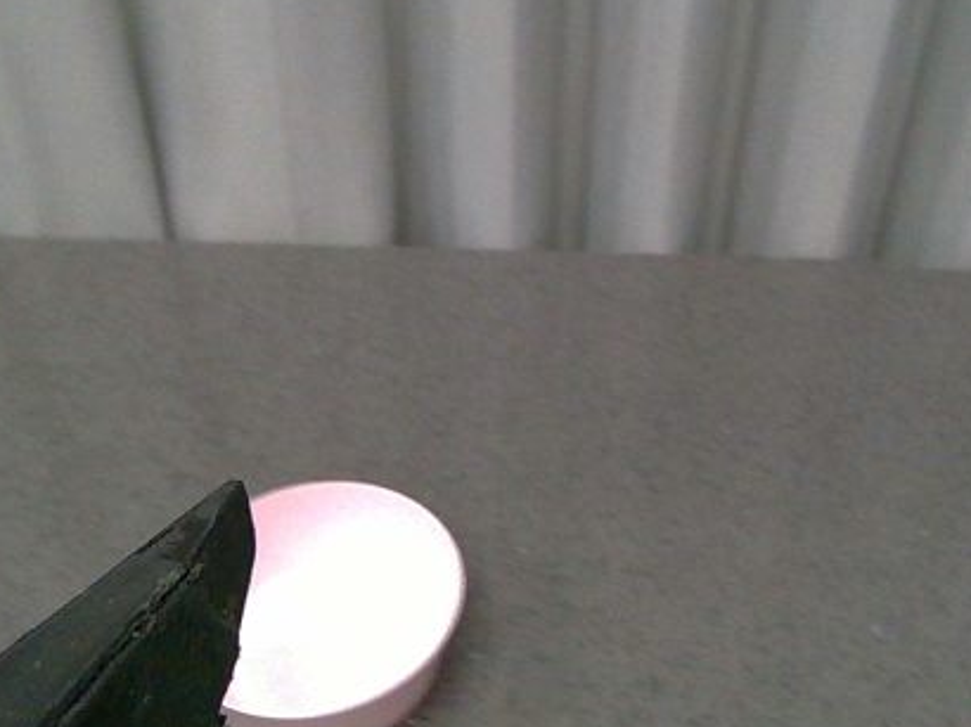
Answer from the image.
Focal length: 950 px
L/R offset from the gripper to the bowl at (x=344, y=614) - left: 0.10 m
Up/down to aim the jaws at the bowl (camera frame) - down
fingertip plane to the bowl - 0.22 m
